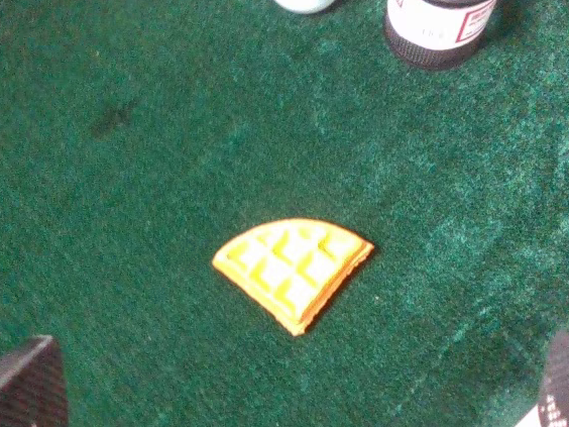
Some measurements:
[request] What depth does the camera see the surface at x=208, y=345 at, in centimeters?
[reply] 45.0 cm from the camera.
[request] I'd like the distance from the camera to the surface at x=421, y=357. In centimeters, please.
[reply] It's about 44.1 cm away.
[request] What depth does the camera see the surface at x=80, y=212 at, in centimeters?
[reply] Around 48.5 cm.
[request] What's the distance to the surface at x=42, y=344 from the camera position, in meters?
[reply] Somewhere near 0.113 m.
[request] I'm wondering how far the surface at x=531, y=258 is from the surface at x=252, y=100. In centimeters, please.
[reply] 24.9 cm or so.
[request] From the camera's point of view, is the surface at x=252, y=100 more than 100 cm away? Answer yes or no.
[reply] no
